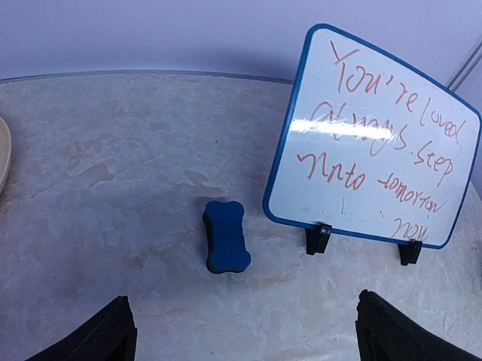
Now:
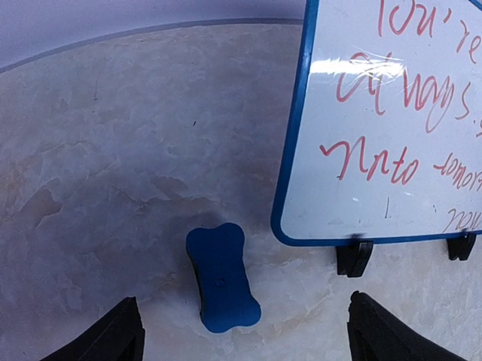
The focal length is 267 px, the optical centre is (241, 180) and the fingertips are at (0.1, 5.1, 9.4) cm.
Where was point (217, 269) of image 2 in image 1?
[224, 227]
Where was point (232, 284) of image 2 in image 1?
[233, 238]
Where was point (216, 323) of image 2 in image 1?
[218, 261]
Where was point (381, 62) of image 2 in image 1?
[338, 108]
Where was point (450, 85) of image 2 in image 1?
[389, 125]
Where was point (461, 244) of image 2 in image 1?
[409, 250]
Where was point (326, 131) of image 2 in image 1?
[301, 146]
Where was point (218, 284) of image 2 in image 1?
[224, 235]
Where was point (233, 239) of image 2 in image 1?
[237, 210]
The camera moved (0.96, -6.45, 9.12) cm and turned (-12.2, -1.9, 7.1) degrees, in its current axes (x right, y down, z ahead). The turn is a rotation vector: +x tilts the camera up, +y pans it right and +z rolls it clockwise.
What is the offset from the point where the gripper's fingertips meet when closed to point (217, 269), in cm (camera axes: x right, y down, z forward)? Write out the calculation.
Match in image 1: (224, 227)
Lens distortion: small
Corrected for the turn = (224, 227) rotated by (12.2, 1.9, -7.1) degrees = (235, 171)
Shift in y = 171 - 269 = -98 px
Pixels from centre = 171 - 180 = -9 px
Depth = (focal length * move down - pixels from centre * move ahead) / shift = (267 * (-6.45) - (-9) * 9.12) / (-98) = (-1722.15 - (-82.08)) / (-98) = -1640.07 / (-98) = 16.7 cm
Right of the camera: about -1.6 cm
Down from the camera: about 5.8 cm
From the fingertips = (right, down, depth) - fingertips = (-1.6, 5.8, 16.7) - (0.1, 5.1, 9.4) = (-1.7, 0.7, 7.3) cm
Between the fingers? no
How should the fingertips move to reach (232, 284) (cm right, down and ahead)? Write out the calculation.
Match in image 1: (233, 238)
Lens distortion: small
Corrected for the turn = (233, 238) rotated by (12.2, 1.9, -7.1) degrees = (246, 180)
Shift in y = 180 - 284 = -104 px
Pixels from centre = 180 - 180 = 0 px
Depth = (focal length * move down - pixels from centre * move ahead) / shift = (267 * (-6.45) - 0 * 9.12) / (-104) = (-1722.15 - 0) / (-104) = -1722.15 / (-104) = 16.6 cm
Right of the camera: about -0.6 cm
Down from the camera: about 6.8 cm
From the fingertips = (right, down, depth) - fingertips = (-0.6, 6.8, 16.6) - (0.1, 5.1, 9.4) = (-0.7, 1.7, 7.2) cm
Between the fingers? no
